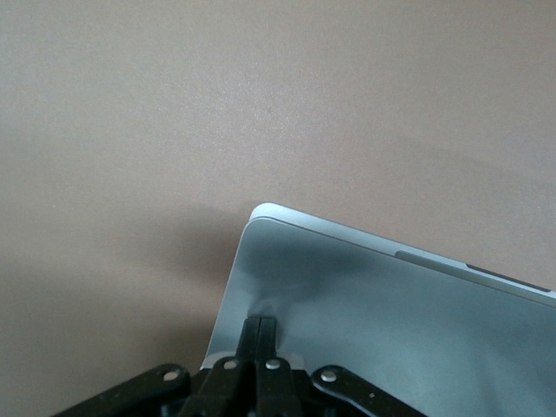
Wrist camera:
By my estimate, the lid @ 391,321 is 191 mm from the camera.
Point 37,202 sits 189 mm from the camera.
From the viewpoint of this photo, point 359,193 is 192 mm away.
The distance from the camera to point 9,164 is 187 mm.
